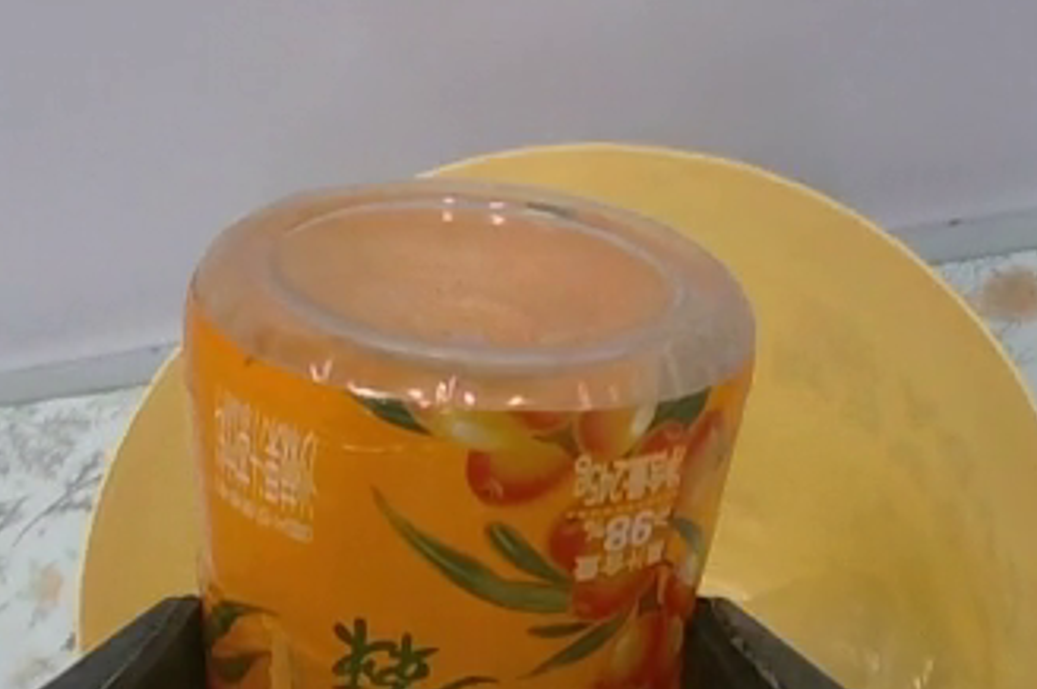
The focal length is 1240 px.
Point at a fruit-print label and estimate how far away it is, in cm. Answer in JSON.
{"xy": [456, 526], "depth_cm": 11.0}
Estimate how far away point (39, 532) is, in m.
0.621
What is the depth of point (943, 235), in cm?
59.0
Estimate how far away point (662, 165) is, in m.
0.333
